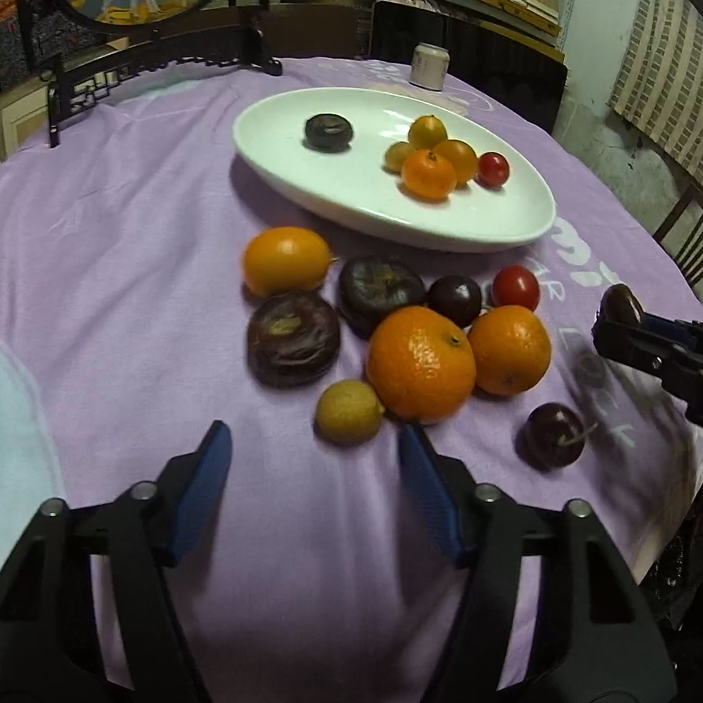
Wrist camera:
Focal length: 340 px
Query: If I'm looking through this camera, how far away is the small yellow-green fruit near x=349, y=411 (centimeters)? Tell me briefly.
Result: Its depth is about 11.2 centimeters.
Query: In the real world, how wide is the small yellow-green fruit near x=349, y=411 (centimeters)? Tell me briefly.
Result: Best guess: 2.4 centimeters.
Query: What distance is the stemmed dark cherry-like fruit near x=551, y=434 from the camera at (centimeters)? Tell me briefly.
Result: About 10.8 centimeters from the camera.
